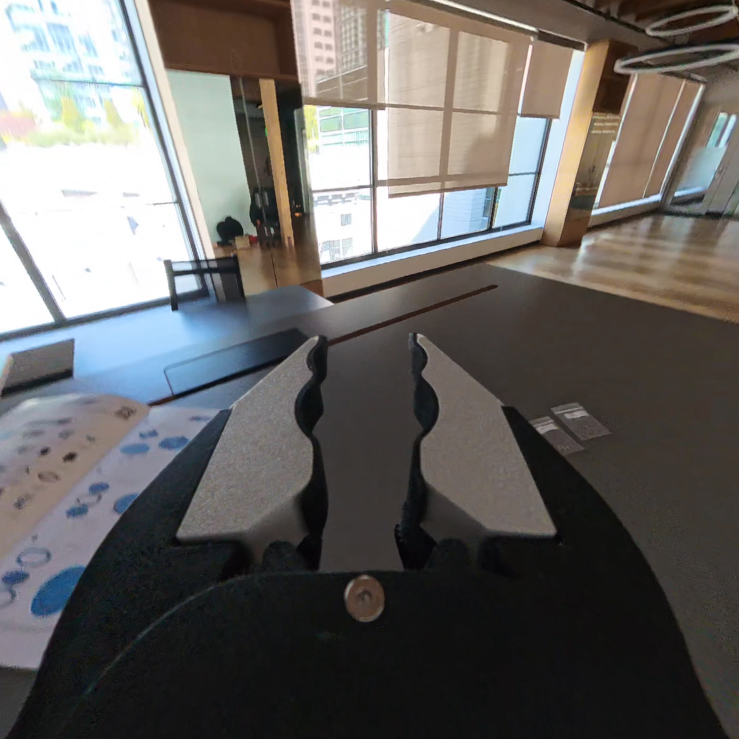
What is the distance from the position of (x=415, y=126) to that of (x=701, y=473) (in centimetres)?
450.9

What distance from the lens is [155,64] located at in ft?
7.289

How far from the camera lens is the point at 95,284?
114.22 inches

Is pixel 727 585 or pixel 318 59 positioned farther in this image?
pixel 318 59

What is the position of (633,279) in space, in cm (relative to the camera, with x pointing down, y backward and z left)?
(-117.5, -437.9, -347.4)

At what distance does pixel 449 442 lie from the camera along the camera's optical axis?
0.082 meters

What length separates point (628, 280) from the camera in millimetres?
4388

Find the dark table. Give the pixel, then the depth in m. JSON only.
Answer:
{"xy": [575, 347], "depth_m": 0.599}

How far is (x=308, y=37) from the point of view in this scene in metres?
2.845

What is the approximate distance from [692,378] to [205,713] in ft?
2.271

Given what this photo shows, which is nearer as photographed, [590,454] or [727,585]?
[727,585]

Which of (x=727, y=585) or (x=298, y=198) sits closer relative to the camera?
(x=727, y=585)

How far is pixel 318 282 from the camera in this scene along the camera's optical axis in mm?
3379

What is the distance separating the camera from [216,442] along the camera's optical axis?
3.26 inches

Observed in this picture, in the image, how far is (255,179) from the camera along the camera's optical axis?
2680 millimetres

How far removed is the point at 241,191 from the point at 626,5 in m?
6.363

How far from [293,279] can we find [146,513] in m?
3.358

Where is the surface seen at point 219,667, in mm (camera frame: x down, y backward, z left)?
(39, -44, 20)
